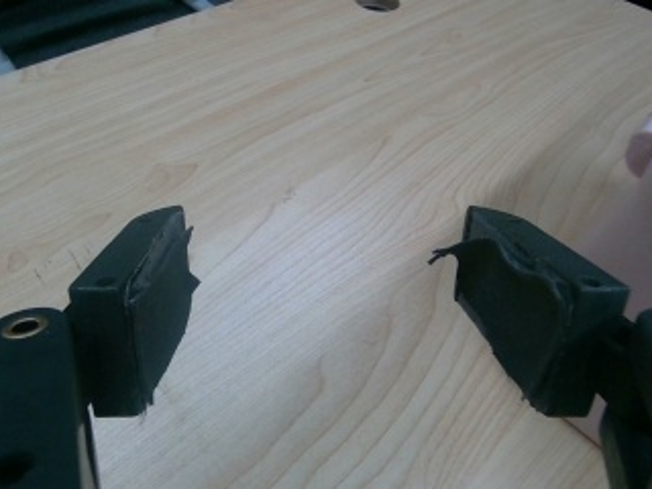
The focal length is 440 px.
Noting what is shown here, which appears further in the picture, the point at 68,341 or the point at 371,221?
the point at 371,221

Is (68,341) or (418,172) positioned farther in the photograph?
(418,172)

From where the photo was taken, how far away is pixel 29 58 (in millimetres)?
1408

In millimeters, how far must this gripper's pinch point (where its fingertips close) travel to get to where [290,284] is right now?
141

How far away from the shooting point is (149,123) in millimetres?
321

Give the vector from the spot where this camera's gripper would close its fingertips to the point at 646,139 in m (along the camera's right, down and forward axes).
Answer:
(0.107, -0.043, 0.043)

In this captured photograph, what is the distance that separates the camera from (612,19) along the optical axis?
0.507m

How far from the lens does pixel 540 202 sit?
12.52 inches

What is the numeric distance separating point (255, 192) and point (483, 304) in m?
0.217

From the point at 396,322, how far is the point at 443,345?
2.7cm

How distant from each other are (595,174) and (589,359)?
0.318 m

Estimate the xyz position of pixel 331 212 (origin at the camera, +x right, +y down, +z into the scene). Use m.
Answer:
(0.003, -0.021, 0.289)

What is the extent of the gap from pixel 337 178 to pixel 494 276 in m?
0.225

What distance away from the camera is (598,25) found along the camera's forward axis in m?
0.497

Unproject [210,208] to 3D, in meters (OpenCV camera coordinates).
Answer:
(-0.074, -0.023, 0.279)

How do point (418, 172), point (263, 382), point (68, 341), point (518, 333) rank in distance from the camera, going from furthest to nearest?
point (418, 172), point (263, 382), point (518, 333), point (68, 341)

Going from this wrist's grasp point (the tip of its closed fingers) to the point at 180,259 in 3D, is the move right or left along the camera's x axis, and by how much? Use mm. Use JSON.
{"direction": "left", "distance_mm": 32}

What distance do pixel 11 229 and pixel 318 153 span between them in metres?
0.205

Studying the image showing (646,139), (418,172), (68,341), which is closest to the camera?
(68,341)

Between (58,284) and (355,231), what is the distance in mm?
176

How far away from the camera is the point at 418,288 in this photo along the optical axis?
0.262m

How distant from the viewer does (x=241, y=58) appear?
38.5 centimetres

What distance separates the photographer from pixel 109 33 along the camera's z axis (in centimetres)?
154.4

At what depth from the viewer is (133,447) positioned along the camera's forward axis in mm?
191

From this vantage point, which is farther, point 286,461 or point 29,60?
point 29,60

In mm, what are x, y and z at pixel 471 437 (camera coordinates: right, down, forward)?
(69, 91, 214)

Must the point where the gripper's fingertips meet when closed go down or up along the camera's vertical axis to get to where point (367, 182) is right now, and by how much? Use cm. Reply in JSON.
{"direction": "up", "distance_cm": 5.1}
